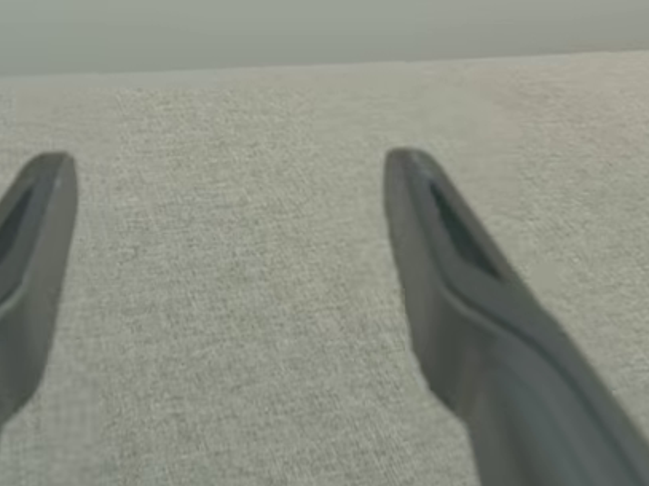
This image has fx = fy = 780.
**Question:** Is the gap between the camera and point (x=370, y=235) smaller than 6.2 inches? Answer yes or no.
**Answer:** No

**Question:** Compute the norm of the vector from point (x=488, y=78) to point (x=370, y=235). Round it. Tell me briefly.
**Answer:** Straight line: 7 inches.

**Question:** Please compare point (x=361, y=246) and point (x=453, y=340) and say which is nearer to the camera. Answer in a sentence.
**Answer:** I'd say point (x=453, y=340).

